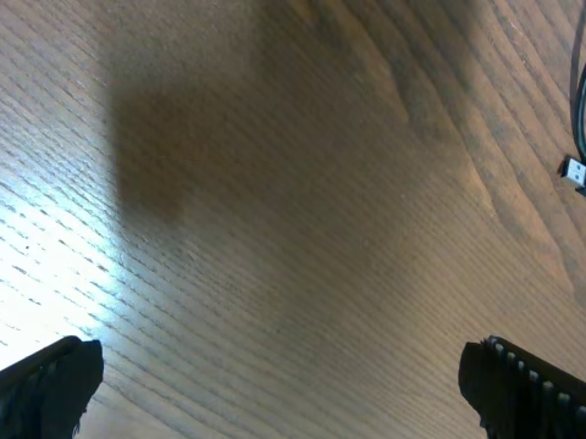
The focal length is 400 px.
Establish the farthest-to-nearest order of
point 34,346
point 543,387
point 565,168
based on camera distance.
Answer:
point 565,168
point 34,346
point 543,387

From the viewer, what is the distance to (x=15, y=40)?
0.131m

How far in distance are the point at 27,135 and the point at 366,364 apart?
184 millimetres

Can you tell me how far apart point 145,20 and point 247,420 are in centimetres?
18.3

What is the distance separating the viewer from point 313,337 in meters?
0.195

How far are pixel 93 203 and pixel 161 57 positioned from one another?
0.061 m

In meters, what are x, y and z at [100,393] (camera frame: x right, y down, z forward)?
(-0.084, 0.076, 0.170)

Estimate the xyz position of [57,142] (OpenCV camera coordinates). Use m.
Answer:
(-0.086, -0.028, 0.142)

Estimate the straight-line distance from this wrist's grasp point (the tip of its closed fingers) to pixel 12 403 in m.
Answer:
0.054

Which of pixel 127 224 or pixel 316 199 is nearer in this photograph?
pixel 127 224

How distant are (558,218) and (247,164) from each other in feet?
0.592

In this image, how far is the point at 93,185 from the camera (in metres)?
0.149

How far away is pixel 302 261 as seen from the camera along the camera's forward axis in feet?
0.600

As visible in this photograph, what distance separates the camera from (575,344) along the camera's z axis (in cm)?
25.6

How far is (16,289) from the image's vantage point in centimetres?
15.0

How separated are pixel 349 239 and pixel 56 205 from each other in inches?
4.86

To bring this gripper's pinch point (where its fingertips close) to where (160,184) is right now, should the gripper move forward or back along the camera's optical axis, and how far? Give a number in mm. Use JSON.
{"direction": "forward", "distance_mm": 61}

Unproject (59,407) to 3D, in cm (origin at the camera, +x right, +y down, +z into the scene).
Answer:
(-5.0, 4.0, 8.2)

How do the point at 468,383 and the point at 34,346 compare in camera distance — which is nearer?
the point at 468,383

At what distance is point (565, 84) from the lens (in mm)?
203

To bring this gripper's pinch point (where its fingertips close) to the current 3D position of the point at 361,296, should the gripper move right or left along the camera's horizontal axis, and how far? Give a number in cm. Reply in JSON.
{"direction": "right", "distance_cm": 3.7}

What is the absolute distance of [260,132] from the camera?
0.534ft

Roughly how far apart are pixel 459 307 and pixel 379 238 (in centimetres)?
6.9

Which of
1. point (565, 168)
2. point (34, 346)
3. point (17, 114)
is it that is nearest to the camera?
point (17, 114)

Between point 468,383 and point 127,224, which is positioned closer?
point 468,383

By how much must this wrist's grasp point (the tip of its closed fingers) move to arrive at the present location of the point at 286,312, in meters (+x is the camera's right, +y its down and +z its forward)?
(0.000, 0.010, 0.092)

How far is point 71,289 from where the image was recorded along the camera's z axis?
0.156 metres
